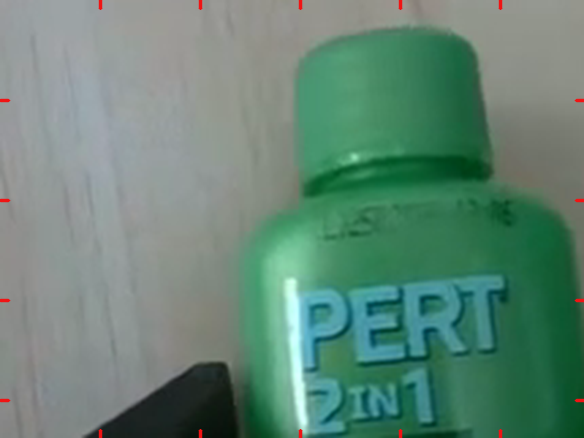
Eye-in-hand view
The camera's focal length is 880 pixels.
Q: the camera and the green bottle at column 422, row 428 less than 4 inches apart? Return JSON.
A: {"value": true}
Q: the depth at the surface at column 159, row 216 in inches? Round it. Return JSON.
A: {"value_in": 4}
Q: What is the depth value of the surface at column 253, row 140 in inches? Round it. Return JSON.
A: {"value_in": 4}
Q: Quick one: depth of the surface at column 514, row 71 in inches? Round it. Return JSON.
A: {"value_in": 5}
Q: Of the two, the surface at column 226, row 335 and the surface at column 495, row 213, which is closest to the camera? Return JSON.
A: {"value": "surface at column 495, row 213"}
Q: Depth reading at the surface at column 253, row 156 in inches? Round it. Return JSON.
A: {"value_in": 4}
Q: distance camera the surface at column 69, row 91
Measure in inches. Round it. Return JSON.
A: {"value_in": 4}
